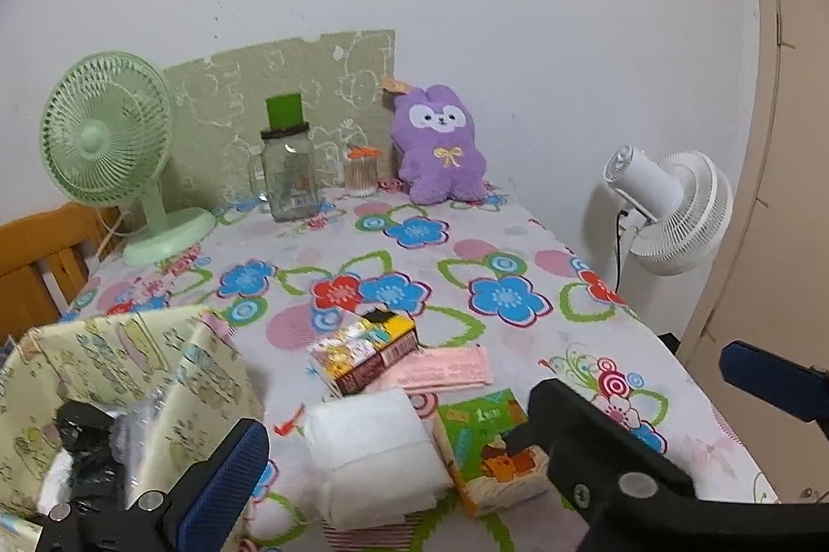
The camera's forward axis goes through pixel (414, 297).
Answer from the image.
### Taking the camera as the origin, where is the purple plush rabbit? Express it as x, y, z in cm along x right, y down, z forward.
(3.1, -22.0, 52.1)

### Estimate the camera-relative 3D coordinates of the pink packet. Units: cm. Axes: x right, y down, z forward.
(0.6, 3.9, 27.2)

